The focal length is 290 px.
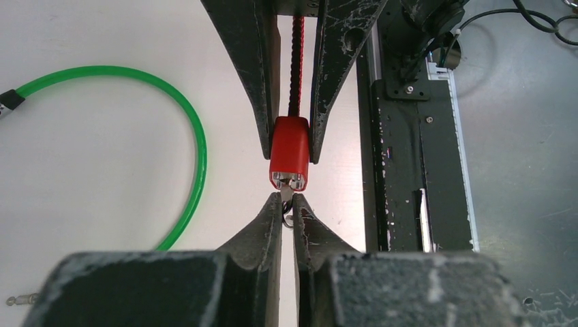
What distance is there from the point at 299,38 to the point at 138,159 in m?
0.307

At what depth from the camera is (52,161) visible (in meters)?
0.365

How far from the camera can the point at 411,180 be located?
409 mm

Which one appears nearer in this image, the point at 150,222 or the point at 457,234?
the point at 150,222

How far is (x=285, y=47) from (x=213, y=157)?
19.6 cm

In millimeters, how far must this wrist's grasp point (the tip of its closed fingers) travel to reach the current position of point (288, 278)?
247

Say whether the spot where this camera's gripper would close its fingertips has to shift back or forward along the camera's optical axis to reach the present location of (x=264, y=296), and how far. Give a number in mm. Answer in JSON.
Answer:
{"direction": "back", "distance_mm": 96}

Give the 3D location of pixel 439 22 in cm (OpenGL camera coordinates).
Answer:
(18.1, 17.4, -35.4)

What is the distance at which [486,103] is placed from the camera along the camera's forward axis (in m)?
0.456

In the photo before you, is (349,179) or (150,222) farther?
(349,179)

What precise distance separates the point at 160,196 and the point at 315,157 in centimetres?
28.0

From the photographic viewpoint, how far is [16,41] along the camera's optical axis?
398 mm

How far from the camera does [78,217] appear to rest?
35.2 cm

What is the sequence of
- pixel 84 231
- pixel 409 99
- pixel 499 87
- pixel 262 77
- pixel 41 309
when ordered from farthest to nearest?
1. pixel 499 87
2. pixel 409 99
3. pixel 84 231
4. pixel 262 77
5. pixel 41 309

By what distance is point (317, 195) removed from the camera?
393mm

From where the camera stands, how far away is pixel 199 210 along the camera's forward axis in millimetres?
370

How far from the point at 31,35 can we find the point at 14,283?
0.325 meters

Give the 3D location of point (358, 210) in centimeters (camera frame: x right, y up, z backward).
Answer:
(9.2, -6.2, -39.4)

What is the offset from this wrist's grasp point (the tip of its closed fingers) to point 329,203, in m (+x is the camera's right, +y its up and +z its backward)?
(0.054, -0.034, -0.242)

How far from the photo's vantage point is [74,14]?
1.370 feet

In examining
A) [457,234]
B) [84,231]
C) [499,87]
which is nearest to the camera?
[84,231]

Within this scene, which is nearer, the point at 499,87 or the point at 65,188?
the point at 65,188

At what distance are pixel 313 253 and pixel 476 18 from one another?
1.935 feet

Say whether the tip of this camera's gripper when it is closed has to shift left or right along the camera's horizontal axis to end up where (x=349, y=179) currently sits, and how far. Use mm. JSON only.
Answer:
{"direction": "right", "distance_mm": 82}

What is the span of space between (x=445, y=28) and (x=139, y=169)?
0.424 meters

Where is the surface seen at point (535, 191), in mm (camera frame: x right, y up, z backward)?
(360, -39, -426)

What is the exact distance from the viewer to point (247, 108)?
412 millimetres
